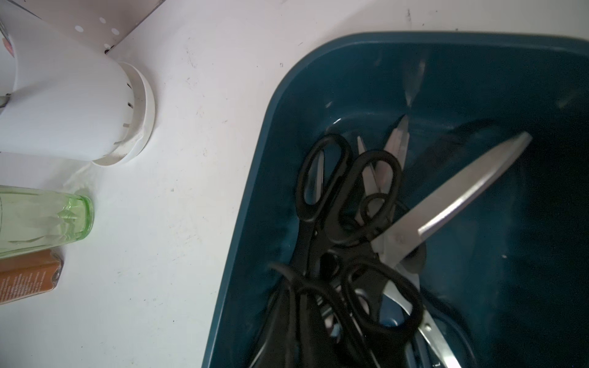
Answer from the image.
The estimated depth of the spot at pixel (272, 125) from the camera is 0.119 m.
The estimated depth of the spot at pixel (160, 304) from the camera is 0.212 m.
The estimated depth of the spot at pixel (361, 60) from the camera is 0.119 m.
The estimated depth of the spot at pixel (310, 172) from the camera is 0.167 m.
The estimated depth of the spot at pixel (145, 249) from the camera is 0.224 m.
